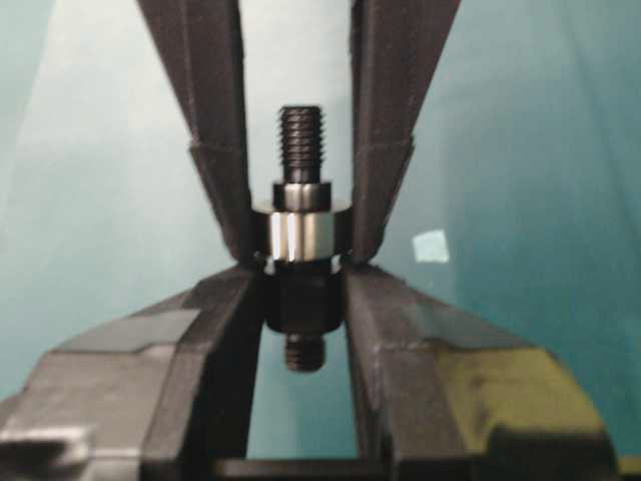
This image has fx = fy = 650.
So how much further back is the spot at pixel (103, 143) than the spot at pixel (480, 262), then, in mm?
50
Going by depth from the camera, is the spot at pixel (360, 178) the nearer one relative to the spot at pixel (622, 95)? Answer yes or no.
yes
What distance separates the spot at pixel (209, 76) from the camera, in mm?
107
the spot at pixel (534, 247) further from lens than the spot at pixel (395, 138)
Answer yes or no.
yes
In three-dimensional space, how far apart are the spot at pixel (622, 95) and the spot at pixel (103, 143), in mm?
210
Straight-line distance, the spot at pixel (534, 247) to the spot at pixel (209, 76), in mm?
155
Calculate the distance from the spot at pixel (395, 138) to the spot at pixel (360, 178). (Unit: mm)
9
